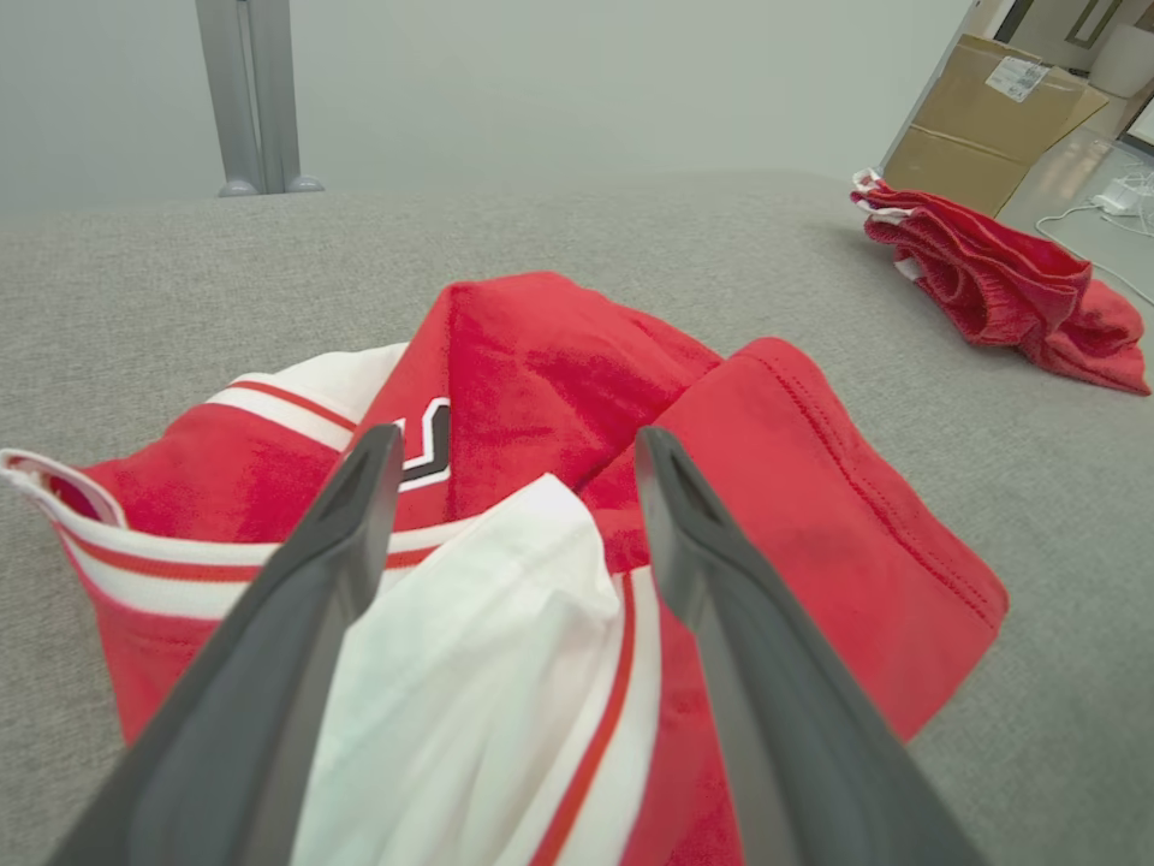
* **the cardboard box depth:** 38 inches
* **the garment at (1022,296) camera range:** 12 inches
